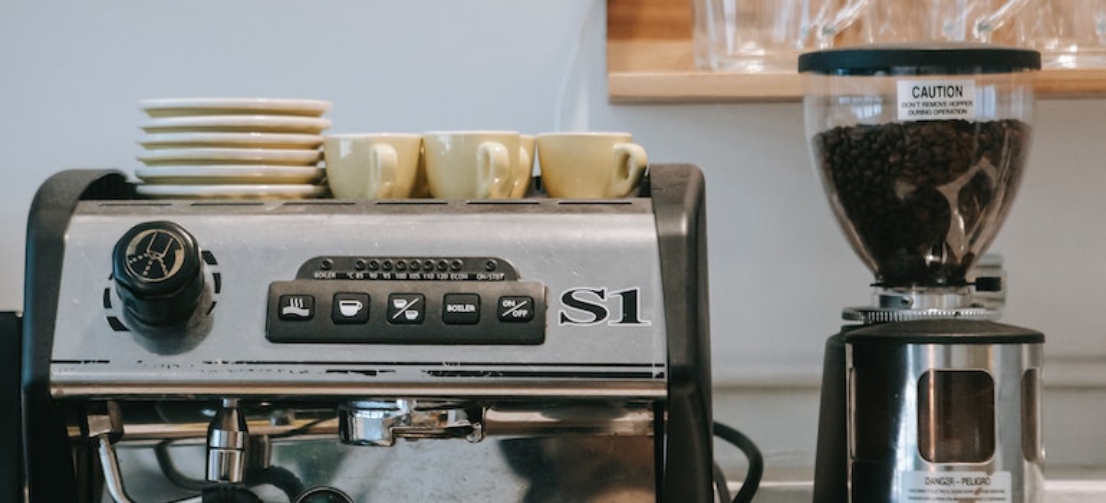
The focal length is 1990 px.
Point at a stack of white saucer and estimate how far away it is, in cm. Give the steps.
Position in the image: (233, 148)
Edges: (142, 150), (319, 147)
Size in the image = √((319 − 142)² + (150 − 147)²) = 177 px
True size ≈ 11.5 cm
Depth = focal length × true size / size in the image = 1990 × 11.5 / 177 = 129.3 cm
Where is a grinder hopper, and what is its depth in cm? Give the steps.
Position in the image: (919, 151)
Edges: (919, 48), (919, 286)
Size in the image = 286 − 48 = 238 px
True size ≈ 16.0 cm
Depth = focal length × true size / size in the image = 1990 × 16.0 / 238 = 133.8 cm
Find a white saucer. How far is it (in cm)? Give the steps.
Position in the image: (233, 107)
Edges: (138, 105), (329, 107)
Size in the image = √((329 − 138)² + (107 − 105)²) = 191 px
True size ≈ 12.5 cm
Depth = focal length × true size / size in the image = 1990 × 12.5 / 191 = 130.2 cm
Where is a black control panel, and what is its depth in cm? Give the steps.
Position in the image: (407, 301)
Edges: (269, 301), (545, 303)
Size in the image = √((545 − 269)² + (303 − 301)²) = 276 px
True size ≈ 16.1 cm
Depth = focal length × true size / size in the image = 1990 × 16.1 / 276 = 116.1 cm
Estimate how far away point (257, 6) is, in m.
1.64
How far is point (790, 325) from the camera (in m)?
1.65
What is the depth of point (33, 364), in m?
1.17
